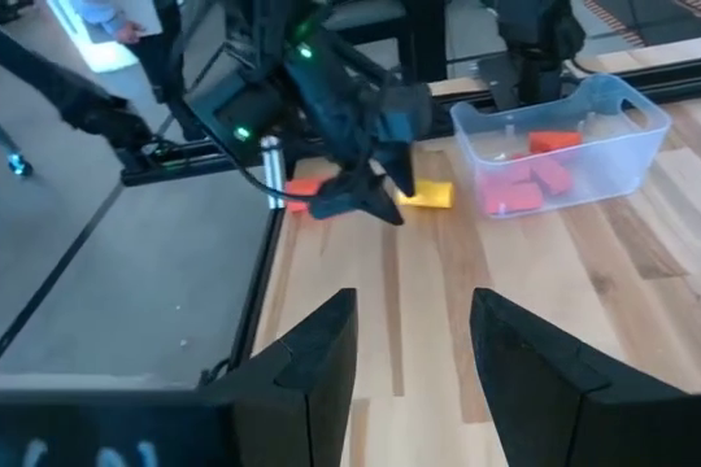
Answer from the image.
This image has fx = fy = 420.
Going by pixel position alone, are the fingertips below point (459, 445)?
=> no
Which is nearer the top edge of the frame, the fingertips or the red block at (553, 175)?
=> the red block at (553, 175)
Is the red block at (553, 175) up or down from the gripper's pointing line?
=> down
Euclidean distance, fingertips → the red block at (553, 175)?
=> 0.366 meters
